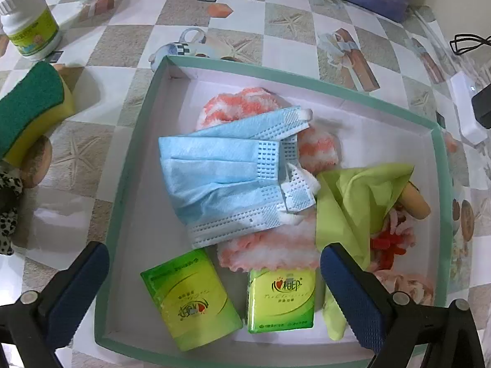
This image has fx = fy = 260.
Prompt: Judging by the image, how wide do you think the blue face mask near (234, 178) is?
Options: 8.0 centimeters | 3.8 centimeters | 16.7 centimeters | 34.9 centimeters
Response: 8.0 centimeters

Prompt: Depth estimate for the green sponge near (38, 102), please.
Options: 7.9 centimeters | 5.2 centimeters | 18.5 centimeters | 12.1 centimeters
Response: 18.5 centimeters

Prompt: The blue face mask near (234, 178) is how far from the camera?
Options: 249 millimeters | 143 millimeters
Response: 143 millimeters

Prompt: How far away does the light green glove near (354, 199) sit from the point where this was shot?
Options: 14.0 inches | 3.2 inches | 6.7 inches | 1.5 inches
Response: 6.7 inches

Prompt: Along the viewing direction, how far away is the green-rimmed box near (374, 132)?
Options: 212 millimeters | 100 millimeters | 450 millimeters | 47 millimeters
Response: 212 millimeters

